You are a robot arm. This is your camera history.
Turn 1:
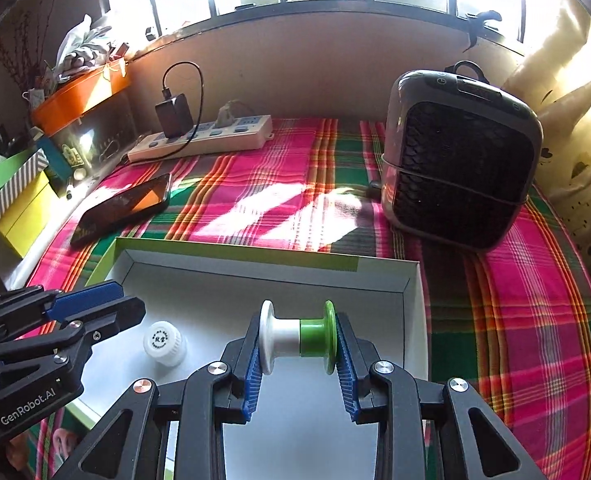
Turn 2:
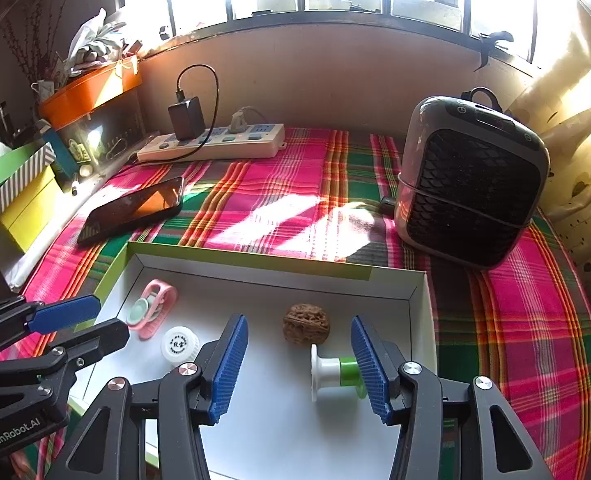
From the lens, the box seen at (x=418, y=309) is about 150 mm away.
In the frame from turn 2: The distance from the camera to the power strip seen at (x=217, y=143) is 341 mm.
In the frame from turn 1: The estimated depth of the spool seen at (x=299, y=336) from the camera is 95 mm.
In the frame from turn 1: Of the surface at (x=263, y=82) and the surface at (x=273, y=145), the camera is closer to the surface at (x=273, y=145).
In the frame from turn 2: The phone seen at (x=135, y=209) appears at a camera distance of 267 mm.
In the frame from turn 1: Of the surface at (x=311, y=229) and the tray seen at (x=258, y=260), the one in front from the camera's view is the tray seen at (x=258, y=260).
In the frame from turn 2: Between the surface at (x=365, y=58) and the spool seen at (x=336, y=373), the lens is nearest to the spool seen at (x=336, y=373).
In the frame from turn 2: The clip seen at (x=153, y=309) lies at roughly 162 mm from the camera.
